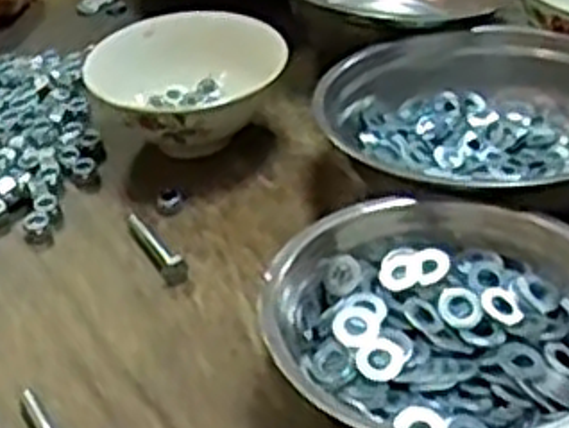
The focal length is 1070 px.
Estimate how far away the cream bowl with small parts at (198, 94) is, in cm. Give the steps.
Edge pixels: (82, 66), (287, 66)
Real span ≈ 15.2 cm
Apparent span = 287 - 82 = 205 px
Distance from the camera = focal length · real span / apparent span = 1070 · 15.2 / 205 = 79.3 cm
